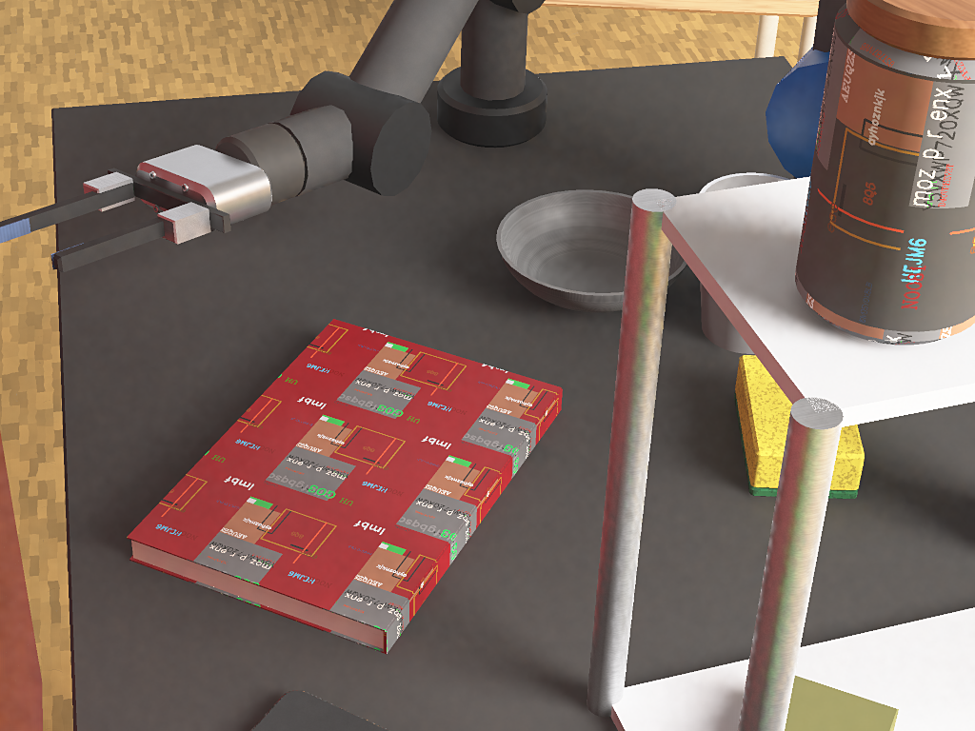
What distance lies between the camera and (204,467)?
1093 mm

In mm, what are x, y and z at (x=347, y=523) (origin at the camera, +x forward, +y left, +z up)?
(1057, 82, -92)

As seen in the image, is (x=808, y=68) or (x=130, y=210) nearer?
(x=808, y=68)

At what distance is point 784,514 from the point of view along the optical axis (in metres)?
0.687

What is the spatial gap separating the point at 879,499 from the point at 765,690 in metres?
0.401

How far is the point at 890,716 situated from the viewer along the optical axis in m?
0.929

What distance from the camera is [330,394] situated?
1.155 m

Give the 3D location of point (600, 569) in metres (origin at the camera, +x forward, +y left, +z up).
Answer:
(0.910, -0.057, -0.103)

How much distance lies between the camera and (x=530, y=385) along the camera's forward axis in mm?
1170

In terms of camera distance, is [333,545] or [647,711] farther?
[333,545]

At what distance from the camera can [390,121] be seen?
1216 mm

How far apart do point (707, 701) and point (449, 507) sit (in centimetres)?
20.0

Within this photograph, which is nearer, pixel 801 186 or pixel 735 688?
pixel 801 186

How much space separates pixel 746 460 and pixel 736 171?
36.9 centimetres

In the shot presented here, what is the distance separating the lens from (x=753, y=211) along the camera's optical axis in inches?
30.67

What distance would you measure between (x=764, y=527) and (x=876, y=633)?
0.360 ft

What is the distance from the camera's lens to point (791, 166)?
4.080 ft
